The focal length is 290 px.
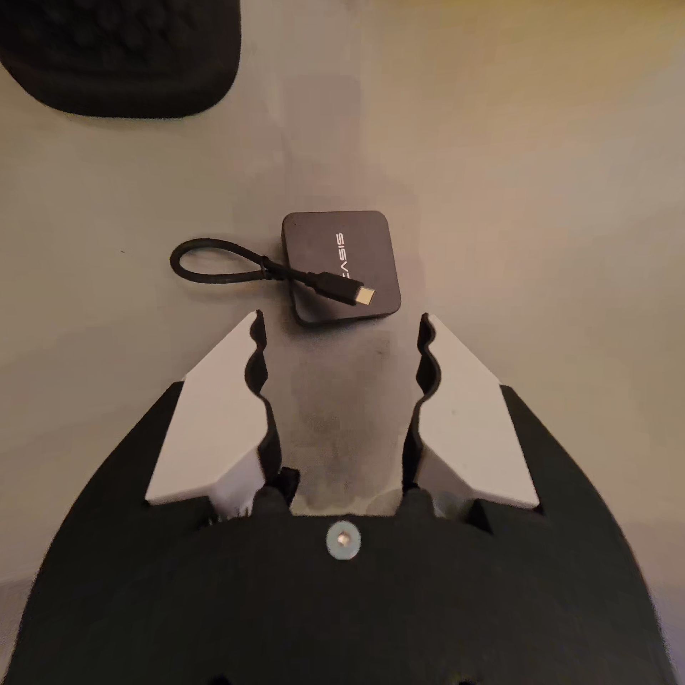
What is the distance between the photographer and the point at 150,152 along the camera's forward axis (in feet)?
0.54

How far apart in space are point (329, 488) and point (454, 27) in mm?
310

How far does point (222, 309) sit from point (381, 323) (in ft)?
0.31

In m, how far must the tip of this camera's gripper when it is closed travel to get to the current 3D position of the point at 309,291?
0.02

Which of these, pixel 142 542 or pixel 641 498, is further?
pixel 641 498

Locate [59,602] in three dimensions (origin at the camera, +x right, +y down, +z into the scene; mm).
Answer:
(-45, 41, 45)

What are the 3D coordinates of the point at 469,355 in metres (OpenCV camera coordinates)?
(0.045, 0.005, 0.102)

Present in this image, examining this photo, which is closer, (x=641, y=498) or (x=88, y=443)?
(x=88, y=443)

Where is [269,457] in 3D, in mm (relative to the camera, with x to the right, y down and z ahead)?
(-18, 29, 72)

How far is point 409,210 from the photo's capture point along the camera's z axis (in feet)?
0.60

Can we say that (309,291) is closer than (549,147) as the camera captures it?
Yes

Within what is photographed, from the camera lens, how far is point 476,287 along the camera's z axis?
0.18 metres

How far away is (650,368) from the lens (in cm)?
19.2

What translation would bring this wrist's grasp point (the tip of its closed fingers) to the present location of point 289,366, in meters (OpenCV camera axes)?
(-0.031, 0.029, 0.014)

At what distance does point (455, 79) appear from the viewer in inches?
7.57

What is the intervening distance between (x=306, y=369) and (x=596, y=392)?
0.615 feet

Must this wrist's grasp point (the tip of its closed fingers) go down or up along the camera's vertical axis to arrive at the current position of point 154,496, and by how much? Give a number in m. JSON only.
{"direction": "down", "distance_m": 0.047}

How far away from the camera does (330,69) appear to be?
0.18 m

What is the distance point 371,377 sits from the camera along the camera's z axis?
0.562ft

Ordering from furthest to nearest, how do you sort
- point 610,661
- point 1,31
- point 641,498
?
point 641,498 → point 1,31 → point 610,661

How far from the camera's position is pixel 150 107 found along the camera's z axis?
0.16m

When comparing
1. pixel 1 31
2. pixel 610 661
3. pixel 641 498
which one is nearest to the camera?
pixel 610 661

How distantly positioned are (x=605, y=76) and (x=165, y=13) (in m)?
0.29

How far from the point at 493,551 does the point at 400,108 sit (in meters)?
0.23

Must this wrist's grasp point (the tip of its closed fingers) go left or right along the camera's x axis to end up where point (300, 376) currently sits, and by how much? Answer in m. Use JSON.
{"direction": "left", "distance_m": 0.025}

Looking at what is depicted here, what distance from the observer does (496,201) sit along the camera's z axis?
0.621 ft

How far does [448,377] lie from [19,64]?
0.26 meters
